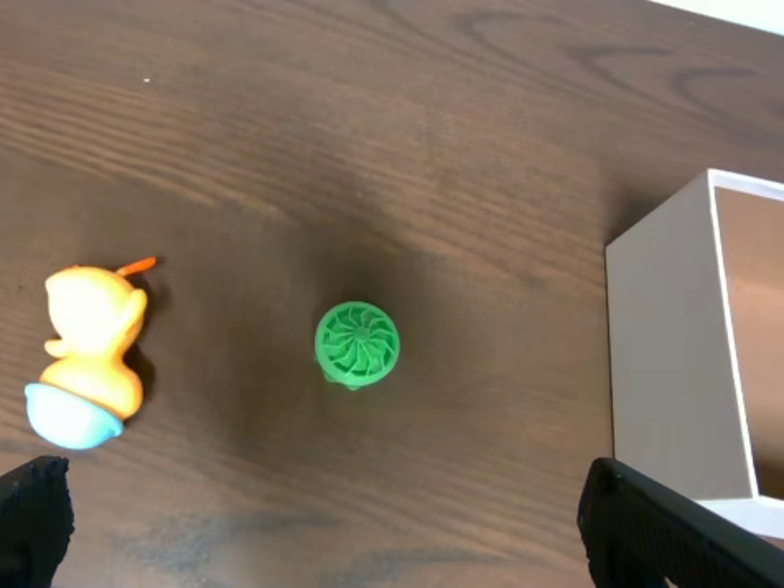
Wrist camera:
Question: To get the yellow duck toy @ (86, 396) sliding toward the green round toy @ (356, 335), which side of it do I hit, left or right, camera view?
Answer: left

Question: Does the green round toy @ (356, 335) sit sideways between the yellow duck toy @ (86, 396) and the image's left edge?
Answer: no

